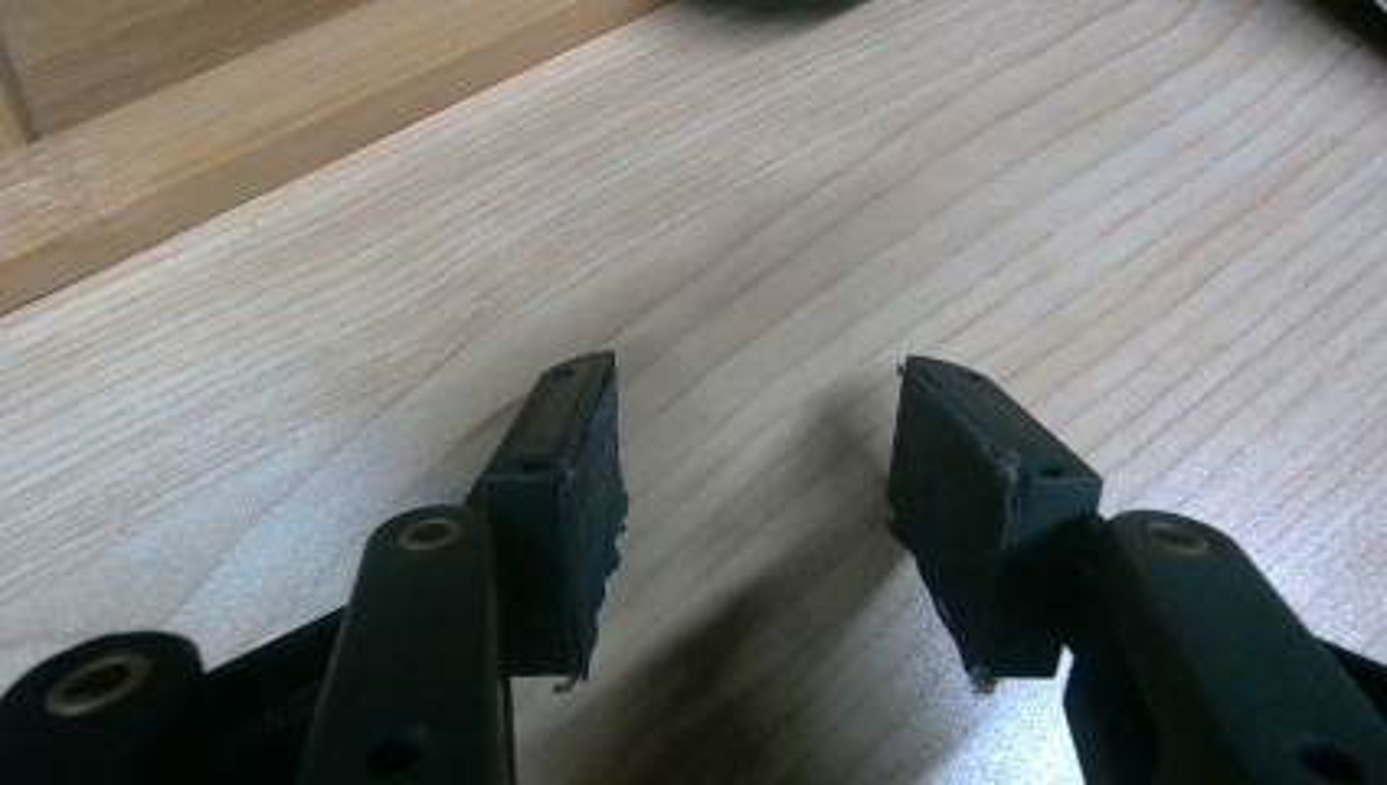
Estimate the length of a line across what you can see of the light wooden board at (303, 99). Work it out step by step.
Actual size ~ 2.1 cm
Opposite edges: (278, 43), (331, 159)
Size in the image = sqrt((331 - 278)**2 + (159 - 43)**2) = 128 px
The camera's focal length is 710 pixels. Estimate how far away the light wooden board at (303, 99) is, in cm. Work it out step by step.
Depth = focal length * actual size / size in the image = 710 * 2.1 / 128 = 11.6 cm
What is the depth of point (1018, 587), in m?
0.071
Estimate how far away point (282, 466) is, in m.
0.110
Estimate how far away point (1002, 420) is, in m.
0.077
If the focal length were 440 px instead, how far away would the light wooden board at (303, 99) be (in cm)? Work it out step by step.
Depth = focal length * actual size / size in the image = 440 * 2.1 / 128 = 7.2 cm
